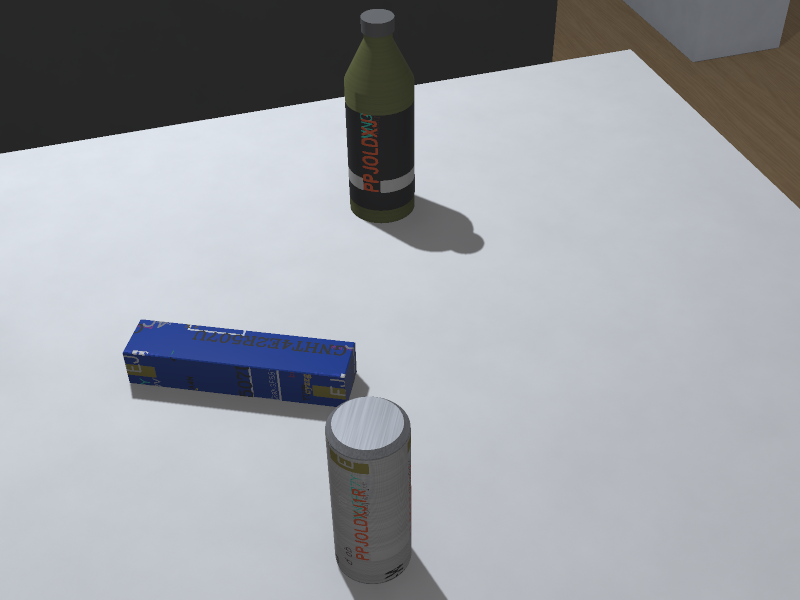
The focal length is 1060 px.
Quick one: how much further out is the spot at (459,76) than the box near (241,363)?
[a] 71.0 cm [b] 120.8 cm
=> [a]
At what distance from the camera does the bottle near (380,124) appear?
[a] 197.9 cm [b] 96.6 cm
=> [b]
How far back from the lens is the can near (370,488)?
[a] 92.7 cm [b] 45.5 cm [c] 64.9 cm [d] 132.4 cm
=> [c]
